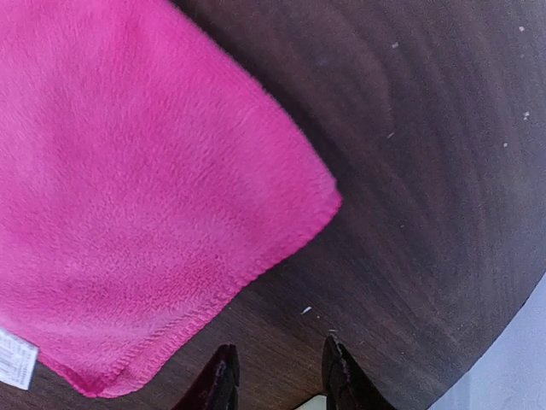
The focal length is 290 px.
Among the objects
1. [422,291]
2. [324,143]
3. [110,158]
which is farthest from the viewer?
[422,291]

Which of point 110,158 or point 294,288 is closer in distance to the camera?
point 110,158

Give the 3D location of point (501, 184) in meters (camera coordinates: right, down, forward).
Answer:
(0.147, -0.013, 0.151)

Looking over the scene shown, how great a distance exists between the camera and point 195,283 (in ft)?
0.329

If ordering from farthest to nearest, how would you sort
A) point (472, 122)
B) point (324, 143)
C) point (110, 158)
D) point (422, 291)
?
point (422, 291) → point (472, 122) → point (324, 143) → point (110, 158)

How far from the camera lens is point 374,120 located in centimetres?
11.0

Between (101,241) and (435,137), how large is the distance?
0.148 m

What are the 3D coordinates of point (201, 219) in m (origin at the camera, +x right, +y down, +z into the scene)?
(-0.025, 0.005, 0.094)

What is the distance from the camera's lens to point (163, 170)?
0.086 meters

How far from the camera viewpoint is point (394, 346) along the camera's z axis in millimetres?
161

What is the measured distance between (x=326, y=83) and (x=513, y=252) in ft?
0.702

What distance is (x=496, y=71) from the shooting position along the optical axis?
12.4 cm

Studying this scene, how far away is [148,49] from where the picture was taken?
7.3 cm

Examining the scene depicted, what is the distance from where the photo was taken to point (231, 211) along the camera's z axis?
0.315ft

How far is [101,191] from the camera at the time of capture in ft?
0.269

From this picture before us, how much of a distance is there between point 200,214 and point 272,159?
0.099ft

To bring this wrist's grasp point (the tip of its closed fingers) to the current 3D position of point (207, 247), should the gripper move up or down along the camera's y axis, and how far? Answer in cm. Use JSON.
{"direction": "up", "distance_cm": 3.9}

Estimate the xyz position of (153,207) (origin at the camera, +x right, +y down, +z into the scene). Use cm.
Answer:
(-4.0, 0.1, 8.9)

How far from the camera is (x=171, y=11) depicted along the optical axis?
7.1 cm

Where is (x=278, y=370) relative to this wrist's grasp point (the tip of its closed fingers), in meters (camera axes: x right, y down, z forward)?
(-0.001, 0.034, 0.045)

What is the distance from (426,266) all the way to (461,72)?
107 mm

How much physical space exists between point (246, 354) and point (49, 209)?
10.7cm

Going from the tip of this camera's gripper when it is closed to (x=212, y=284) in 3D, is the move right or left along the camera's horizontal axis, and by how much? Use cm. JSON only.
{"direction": "left", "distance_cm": 2.6}

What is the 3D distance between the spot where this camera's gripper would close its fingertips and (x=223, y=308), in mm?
35

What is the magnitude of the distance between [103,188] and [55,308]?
5.6 centimetres

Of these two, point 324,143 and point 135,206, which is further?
point 324,143
